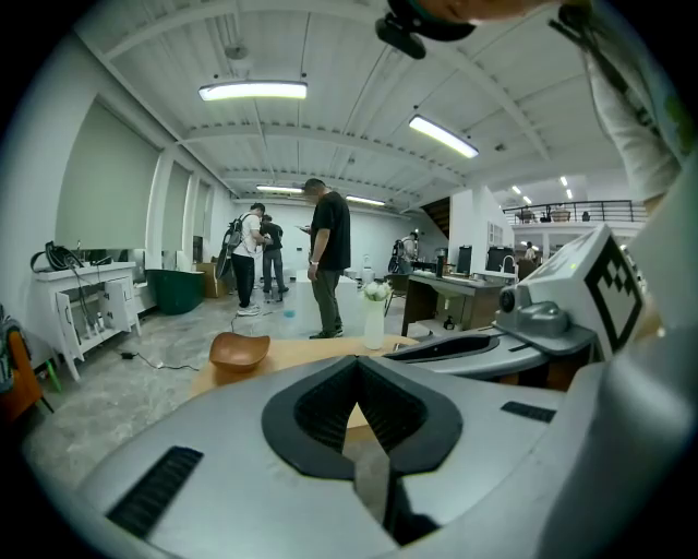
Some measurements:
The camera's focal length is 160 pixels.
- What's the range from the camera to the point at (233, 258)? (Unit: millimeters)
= 1956
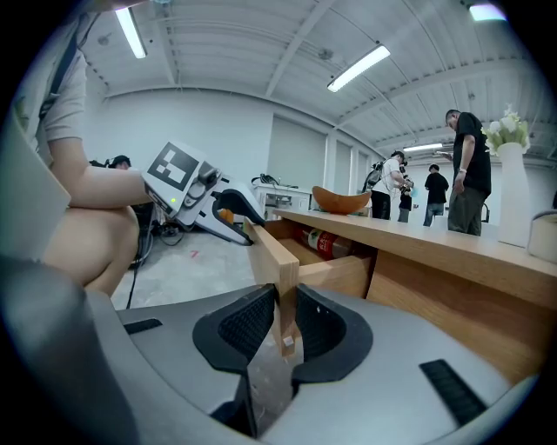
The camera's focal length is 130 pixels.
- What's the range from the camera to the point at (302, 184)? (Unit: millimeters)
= 2991
